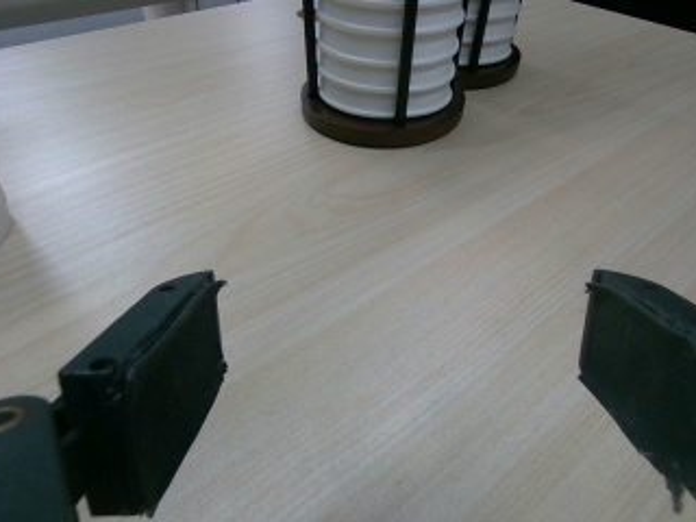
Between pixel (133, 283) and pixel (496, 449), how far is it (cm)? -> about 15.4 cm
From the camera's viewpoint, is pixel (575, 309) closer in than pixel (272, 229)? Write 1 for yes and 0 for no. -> 1
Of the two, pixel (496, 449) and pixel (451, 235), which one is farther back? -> pixel (451, 235)
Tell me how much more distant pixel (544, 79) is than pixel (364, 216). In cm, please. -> about 12.3 cm
